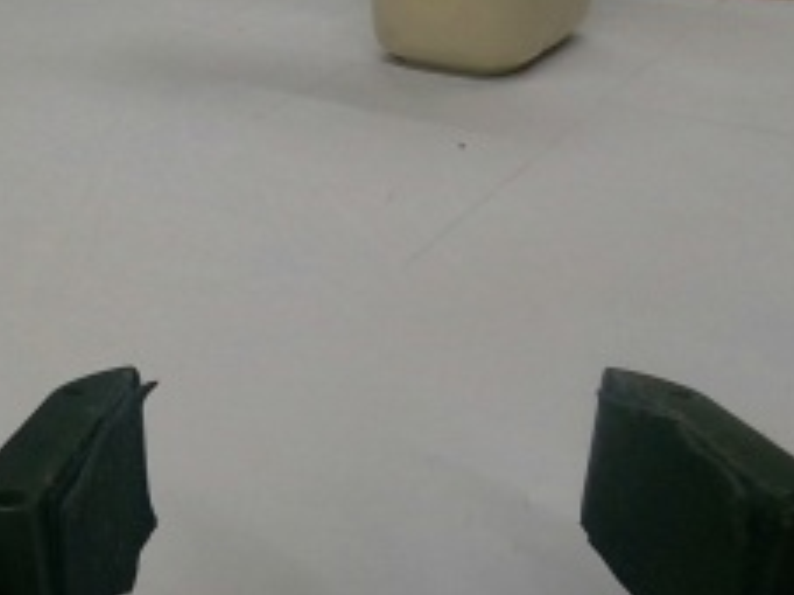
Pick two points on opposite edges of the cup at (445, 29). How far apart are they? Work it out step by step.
Physical size ~ 8.7 cm
Edge pixels: (376, 29), (575, 29)
Size in pixels = 575 - 376 = 199 px
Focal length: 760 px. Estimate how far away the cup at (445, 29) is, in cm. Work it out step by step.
Distance = focal length * physical size / size in pixels = 760 * 8.7 / 199 = 33.2 cm
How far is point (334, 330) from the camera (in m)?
0.204
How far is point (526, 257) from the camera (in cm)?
22.1
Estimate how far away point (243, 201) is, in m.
0.265
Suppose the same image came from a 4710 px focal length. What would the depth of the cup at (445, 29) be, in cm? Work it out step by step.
Distance = focal length * physical size / size in pixels = 4710 * 8.7 / 199 = 205.9 cm
